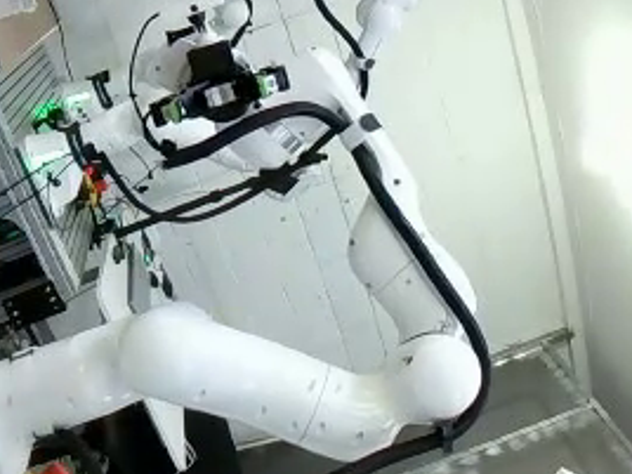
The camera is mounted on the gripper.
Would the spot at (x=416, y=305) be farther from the viewpoint than the spot at (x=310, y=258)?
Answer:
No
What depth would a depth sensor at the camera report for the spot at (x=286, y=24) in metres? Answer in a sentence.
Answer:
I'd estimate 3.66 m.
What's the camera depth reading for the spot at (x=317, y=324) in metres? Answer in a sentence.
Answer:
The depth is 4.05 m.
I want to know how far the spot at (x=578, y=428) is from the camera. (in metres) Tell me briefly.
Answer:
About 3.92 m.
Checking: how far is the spot at (x=557, y=298) from my camera right now in metres? Answer in a sentence.
Answer:
That's 4.40 m.
From this vantage point, how far off is the spot at (x=251, y=300) in metres? Tell me briefly.
Answer:
Roughly 3.95 m from the viewpoint.
How far is it from the spot at (x=251, y=300) over to the spot at (x=286, y=24) in metres? Tell me briefly.
Answer:
About 1.27 m, straight-line.
